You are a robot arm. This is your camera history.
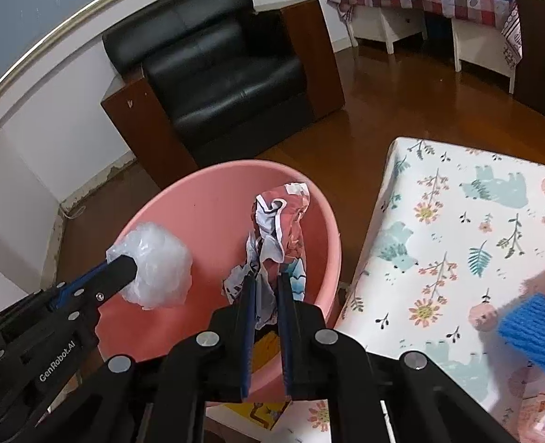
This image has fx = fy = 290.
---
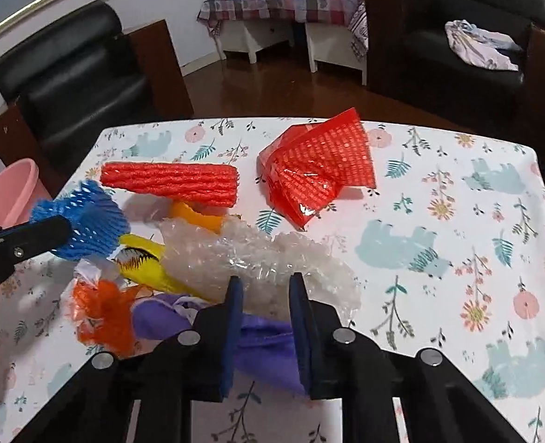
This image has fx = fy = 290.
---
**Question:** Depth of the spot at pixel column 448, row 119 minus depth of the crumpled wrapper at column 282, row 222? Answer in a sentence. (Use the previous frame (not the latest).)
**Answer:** Relative to the crumpled wrapper at column 282, row 222, the spot at pixel column 448, row 119 is further back by 833mm.

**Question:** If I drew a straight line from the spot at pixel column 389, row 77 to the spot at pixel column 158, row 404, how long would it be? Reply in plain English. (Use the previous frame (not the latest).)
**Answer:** Straight-line distance, the spot at pixel column 389, row 77 to the spot at pixel column 158, row 404: 1652mm.

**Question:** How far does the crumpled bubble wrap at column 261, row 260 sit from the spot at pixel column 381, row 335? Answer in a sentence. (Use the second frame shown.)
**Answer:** The straight-line distance between the spot at pixel column 381, row 335 and the crumpled bubble wrap at column 261, row 260 is 79mm.

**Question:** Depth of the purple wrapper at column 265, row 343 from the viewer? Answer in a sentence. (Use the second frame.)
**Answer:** Looking through the camera, the purple wrapper at column 265, row 343 is about 124mm away.

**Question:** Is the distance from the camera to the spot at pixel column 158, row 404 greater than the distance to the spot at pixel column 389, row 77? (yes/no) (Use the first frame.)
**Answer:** no

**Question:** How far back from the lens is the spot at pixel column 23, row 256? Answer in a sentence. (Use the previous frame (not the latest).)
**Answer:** The spot at pixel column 23, row 256 appears at a camera distance of 989mm.

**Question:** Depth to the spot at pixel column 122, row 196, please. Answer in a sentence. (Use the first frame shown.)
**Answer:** The distance from the camera to the spot at pixel column 122, row 196 is 1402mm.

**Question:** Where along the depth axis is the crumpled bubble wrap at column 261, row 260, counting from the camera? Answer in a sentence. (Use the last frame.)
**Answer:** Along the camera's viewing axis, the crumpled bubble wrap at column 261, row 260 is 135mm out.

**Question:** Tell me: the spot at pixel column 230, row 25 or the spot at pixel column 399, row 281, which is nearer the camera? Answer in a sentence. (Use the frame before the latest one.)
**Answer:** The nearer to the camera, of the spot at pixel column 230, row 25 and the spot at pixel column 399, row 281, is the spot at pixel column 399, row 281.

